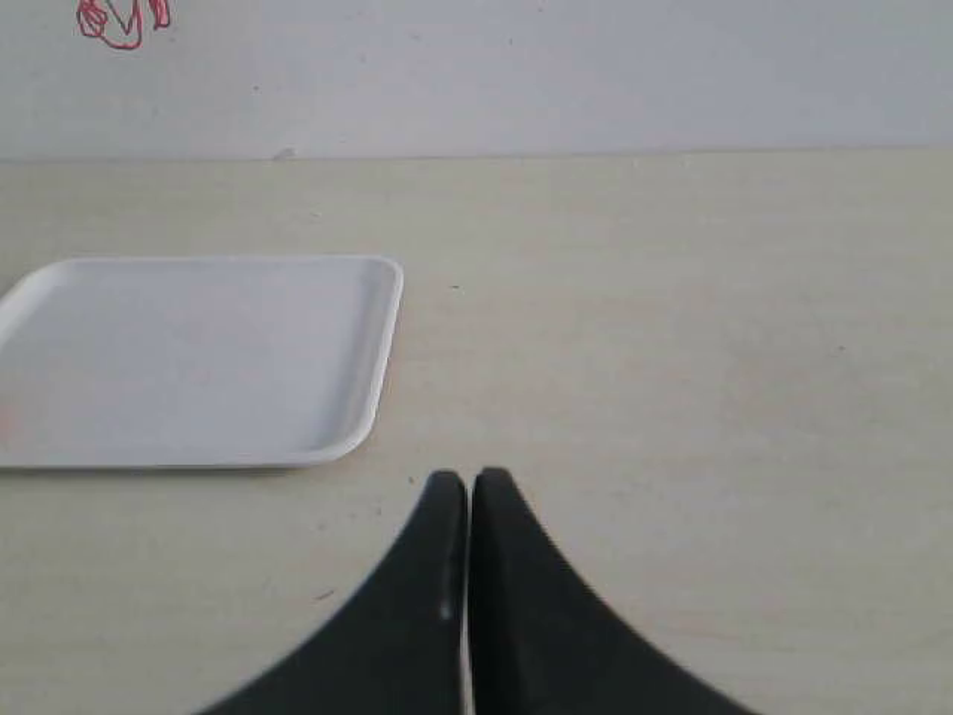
Q1. What about the tray located at x=195, y=358, within 710 millimetres of the jaw tips? Yes or no?
A1. yes

